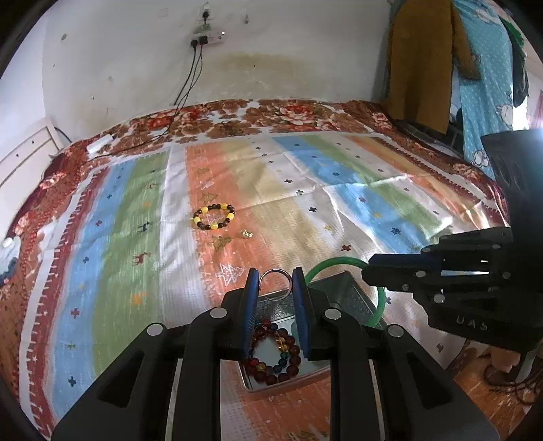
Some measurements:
The estimated depth of the spot at pixel column 335, row 146 from the camera is 72.5 cm.
The depth of the spot at pixel column 201, row 136 is 74.0 cm.
The estimated depth of the spot at pixel column 287, row 54 from the camera is 85.0 cm.
Ranking the spot at pixel column 127, row 86 and the spot at pixel column 147, row 224 by depth, the farther comes out as the spot at pixel column 127, row 86.
The spot at pixel column 264, row 381 appears at a camera distance of 17.4 cm.
distance from the spot at pixel column 201, row 136 to the spot at pixel column 335, row 146 is roughly 52.0 cm
A straight line from the spot at pixel column 127, row 86 to the spot at pixel column 264, row 381 would be 121.4 cm long.
From where the picture was taken, the spot at pixel column 363, row 112 is about 103.6 cm away.
